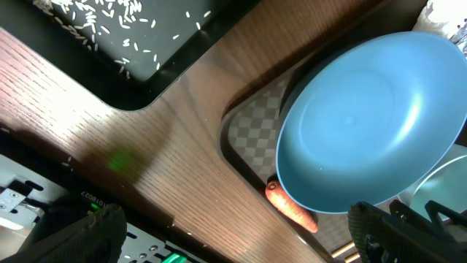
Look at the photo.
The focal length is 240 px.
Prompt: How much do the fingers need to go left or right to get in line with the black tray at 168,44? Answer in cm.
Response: Should be 5.5 centimetres left.

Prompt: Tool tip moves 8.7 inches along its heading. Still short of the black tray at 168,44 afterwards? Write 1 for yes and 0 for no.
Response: 0

